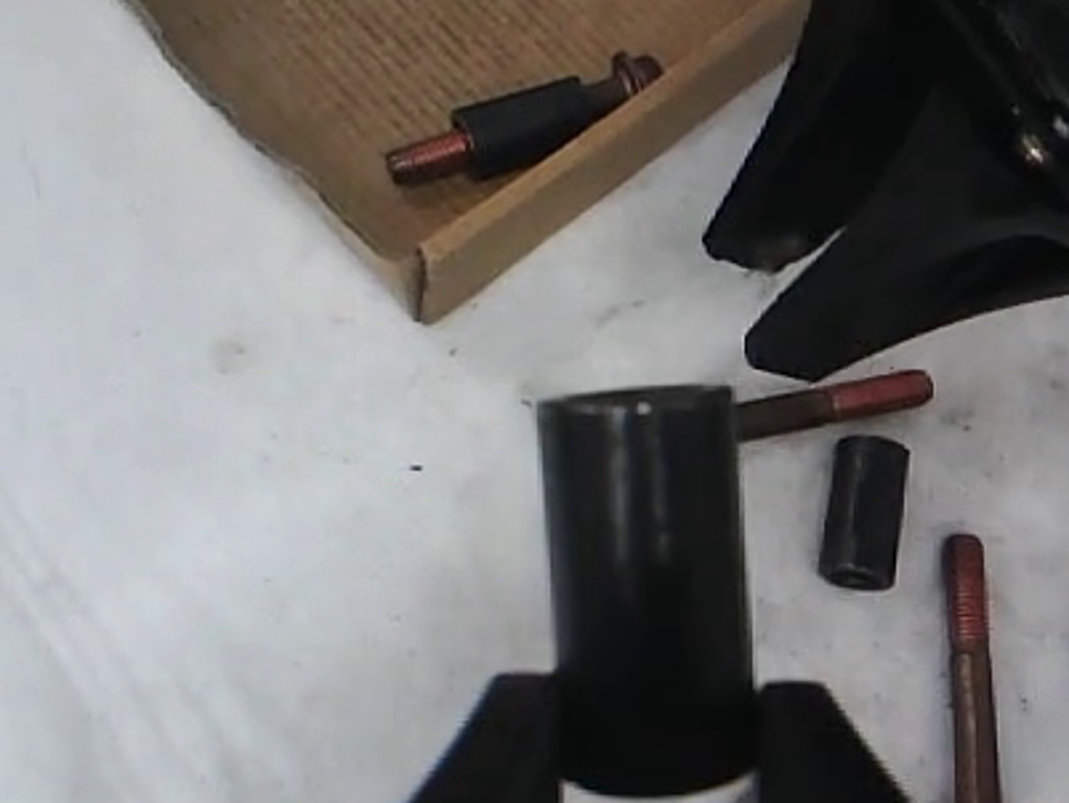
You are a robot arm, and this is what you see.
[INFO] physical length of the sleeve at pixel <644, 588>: 3.4 centimeters
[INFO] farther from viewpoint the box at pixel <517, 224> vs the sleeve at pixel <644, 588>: The box
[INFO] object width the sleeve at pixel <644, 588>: 1.7 centimeters
